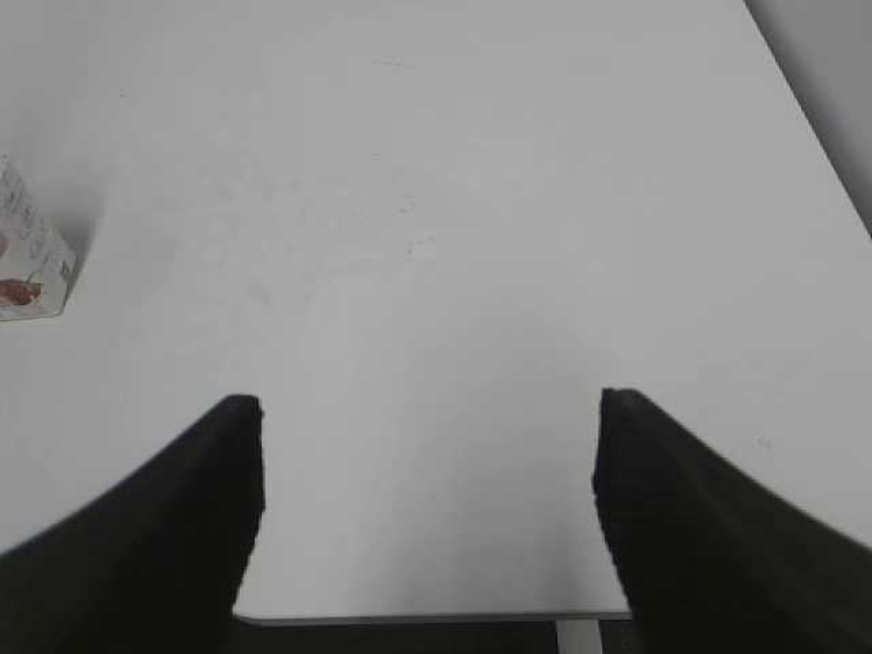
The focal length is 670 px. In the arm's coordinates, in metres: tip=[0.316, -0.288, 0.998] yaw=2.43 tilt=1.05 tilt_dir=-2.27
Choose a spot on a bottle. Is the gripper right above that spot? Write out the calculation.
Bottle: at (30, 260)
Spot straight below the gripper: (432, 647)
Gap right in the image ≈ -0.225 m
Gap up in the image ≈ 0.197 m
Image right, in the arm's axes = (cos(yaw), sin(yaw)) = (cos(2.43), sin(2.43)) = (-0.757, 0.653)
Image up, in the arm's axes = (-sin(yaw), cos(yaw)) = (-0.653, -0.757)
Move = gap right × image right + gap up × image up = -0.225 × (-0.757, 0.653) + 0.197 × (-0.653, -0.757) = (0.042, -0.296) m
Target = tip + move = (0.316, -0.288) + (0.042, -0.296) = (0.358, -0.584) m
Distance to move = √(0.042² + (-0.296)²) = 0.299 m
Lined up (within 0.02 m)? 0.299 ≥ 0.02, so no
